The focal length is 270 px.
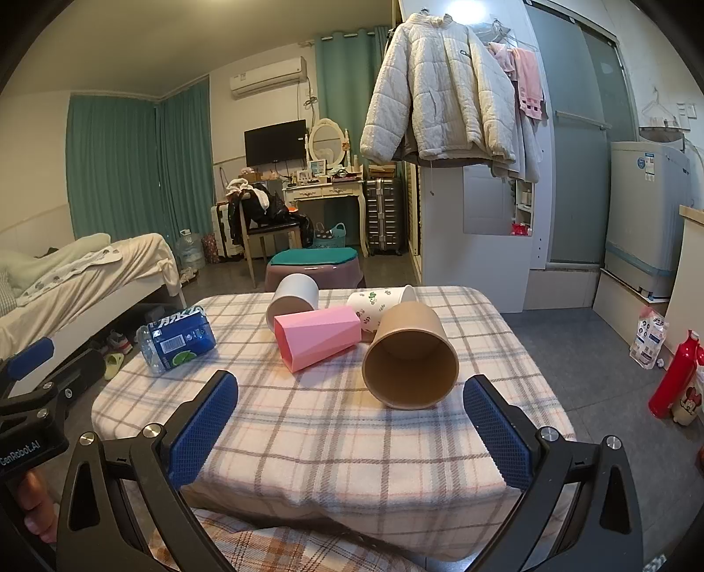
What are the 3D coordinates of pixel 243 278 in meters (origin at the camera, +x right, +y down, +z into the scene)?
(-0.942, -0.150, 2.237)

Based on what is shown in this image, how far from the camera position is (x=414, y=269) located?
1996 mm

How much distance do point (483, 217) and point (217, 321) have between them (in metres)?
1.276

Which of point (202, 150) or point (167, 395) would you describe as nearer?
point (167, 395)

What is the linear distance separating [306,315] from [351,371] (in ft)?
0.272

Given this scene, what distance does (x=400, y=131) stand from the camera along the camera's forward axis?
0.907m

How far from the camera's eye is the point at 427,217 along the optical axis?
1.196 metres

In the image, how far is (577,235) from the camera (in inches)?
45.12

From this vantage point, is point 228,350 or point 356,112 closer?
point 228,350

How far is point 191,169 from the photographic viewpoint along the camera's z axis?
2829 millimetres

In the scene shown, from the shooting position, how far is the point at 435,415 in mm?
229

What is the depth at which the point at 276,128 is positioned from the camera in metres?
2.442

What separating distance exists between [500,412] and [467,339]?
280mm

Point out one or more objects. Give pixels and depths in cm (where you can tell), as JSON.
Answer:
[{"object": "brown paper cup", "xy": [411, 357], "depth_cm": 30.3}, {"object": "pink faceted cup", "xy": [317, 336], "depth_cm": 29.9}, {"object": "blue cut-off water bottle", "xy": [175, 341]}, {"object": "red flask", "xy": [673, 374]}, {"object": "plaid table", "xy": [343, 440], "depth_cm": 21.3}, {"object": "leaf-printed white cup", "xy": [380, 305]}]

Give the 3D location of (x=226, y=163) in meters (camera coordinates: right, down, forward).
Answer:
(-1.506, -1.578, 2.731)

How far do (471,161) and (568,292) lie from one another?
3.317 ft

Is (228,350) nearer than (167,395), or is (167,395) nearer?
(167,395)

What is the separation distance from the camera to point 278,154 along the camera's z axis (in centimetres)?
256.6
